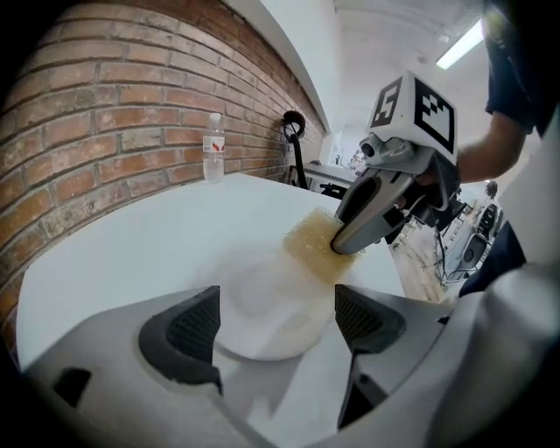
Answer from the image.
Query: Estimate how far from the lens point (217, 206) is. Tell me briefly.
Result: Along the camera's viewing axis, point (217, 206) is 11.6 inches out.
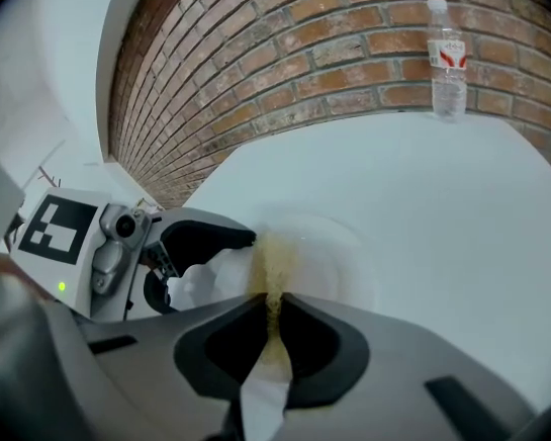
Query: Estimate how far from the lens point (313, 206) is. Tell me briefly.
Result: Along the camera's viewing axis, point (313, 206) is 7.3 inches out.
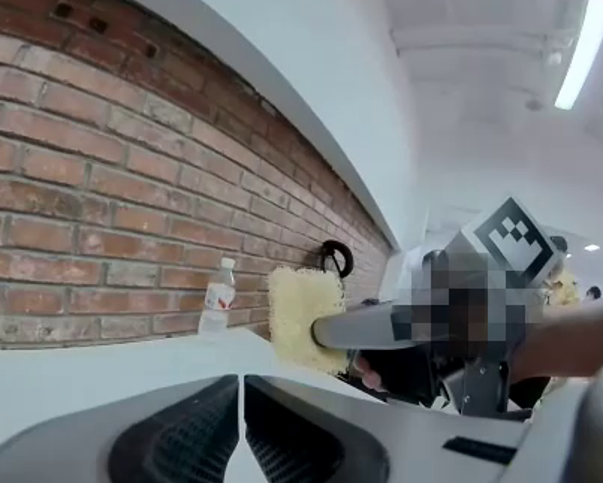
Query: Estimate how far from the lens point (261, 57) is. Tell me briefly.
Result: Along the camera's viewing axis, point (261, 57) is 16.7 inches out.
